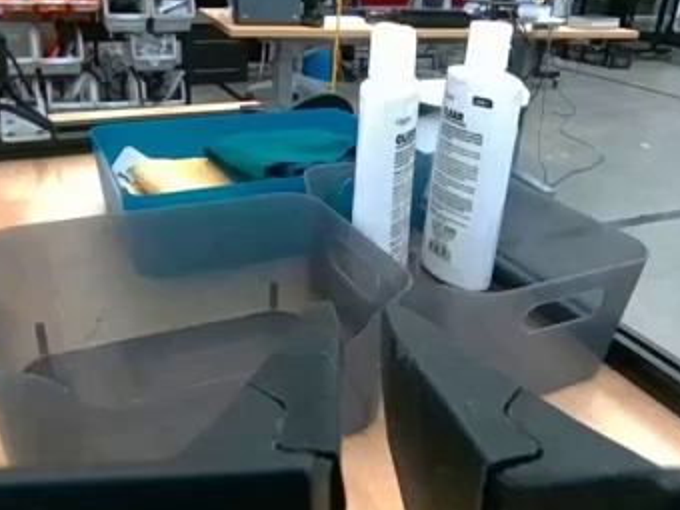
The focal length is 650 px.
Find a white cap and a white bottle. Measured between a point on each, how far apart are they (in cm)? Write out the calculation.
White cap: pixel (391, 37), depth ~ 37.0 cm
White bottle: pixel (489, 97), depth ~ 41.0 cm
Offset in the image plane ~ 7.2 cm
Depth offset = 41.0 - 37.0 = 4.0 cm
Straight-line distance = sqrt(offset in the image plane**2 + depth offset**2) = sqrt(7.2**2 + 4.0**2) = 8.2 cm
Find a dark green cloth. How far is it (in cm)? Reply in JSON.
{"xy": [271, 155], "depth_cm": 55.9}
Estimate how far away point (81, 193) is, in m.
0.62
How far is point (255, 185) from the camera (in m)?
0.47
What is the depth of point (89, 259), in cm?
36.6
